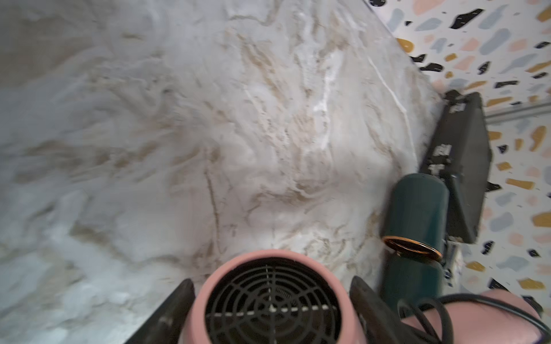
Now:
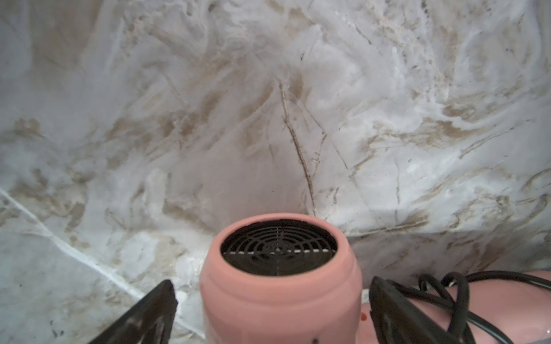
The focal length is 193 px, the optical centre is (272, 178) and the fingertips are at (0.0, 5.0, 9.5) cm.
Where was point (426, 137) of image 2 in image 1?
[288, 199]
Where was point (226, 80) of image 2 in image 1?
[166, 137]
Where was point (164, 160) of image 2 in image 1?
[89, 184]
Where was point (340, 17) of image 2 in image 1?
[245, 123]
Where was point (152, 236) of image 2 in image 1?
[44, 260]
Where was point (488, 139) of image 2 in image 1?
[317, 205]
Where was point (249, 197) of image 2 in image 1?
[167, 225]
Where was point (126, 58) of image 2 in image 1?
[80, 98]
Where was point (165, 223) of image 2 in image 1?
[67, 245]
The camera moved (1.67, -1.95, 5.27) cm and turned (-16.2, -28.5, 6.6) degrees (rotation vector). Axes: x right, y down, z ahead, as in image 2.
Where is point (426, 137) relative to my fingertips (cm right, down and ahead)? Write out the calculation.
In image 1: (288, 199)
Lens distortion: small
With the camera's turn undone = (288, 199) rotated by (16.2, 28.5, -6.6) degrees = (399, 133)
Parallax in x = 399 − 426 = -27 px
Pixels from centre = 399 − 272 = 127 px
Depth = (focal length × move right − pixels from centre × move ahead) ÷ parallax = (193 × 1.67 − 127 × 5.27) ÷ (-27) = (322.31 − 669.29) ÷ (-27) = -346.98 ÷ (-27) = 12.9 cm
Right of the camera = (x − centre x) × depth ÷ focal length = (426 − 272) × 12.9 ÷ 193 = 10.3 cm
Down from the camera = (y − centre y) × depth ÷ focal length = (137 − 178) × 12.9 ÷ 193 = -2.7 cm
Offset = (right, down, depth) − fingertips = (10.3, -2.7, 12.9) − (0.0, 5.0, 9.5) = (10.3, -7.7, 3.4) cm
Between the fingers? no
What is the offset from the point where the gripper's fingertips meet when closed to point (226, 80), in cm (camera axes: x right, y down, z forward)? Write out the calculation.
In image 1: (166, 137)
Lens distortion: small
With the camera's turn undone = (166, 137) rotated by (16.2, 28.5, -6.6) degrees = (260, 91)
Parallax in x = 260 − 226 = 34 px
Pixels from centre = 260 − 272 = -12 px
Depth = (focal length × move right − pixels from centre × move ahead) ÷ parallax = (193 × 1.67 − (-12) × 5.27) ÷ 34 = (322.31 − (-63.24)) ÷ 34 = 385.55 ÷ 34 = 11.3 cm
Right of the camera ≈ -2.7 cm
Down from the camera ≈ -5.4 cm
Offset = (right, down, depth) − fingertips = (-2.7, -5.4, 11.3) − (0.0, 5.0, 9.5) = (-2.7, -10.4, 1.8) cm
Between the fingers? no
